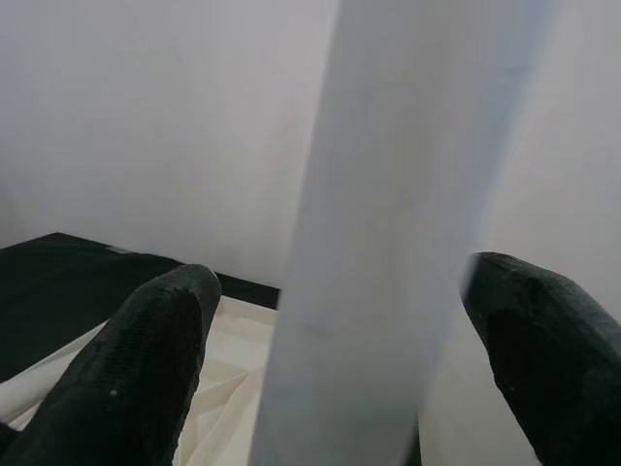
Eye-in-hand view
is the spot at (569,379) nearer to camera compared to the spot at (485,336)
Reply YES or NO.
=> YES
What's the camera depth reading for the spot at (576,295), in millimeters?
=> 71
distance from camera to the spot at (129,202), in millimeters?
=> 864
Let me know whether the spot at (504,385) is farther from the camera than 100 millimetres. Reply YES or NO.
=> NO
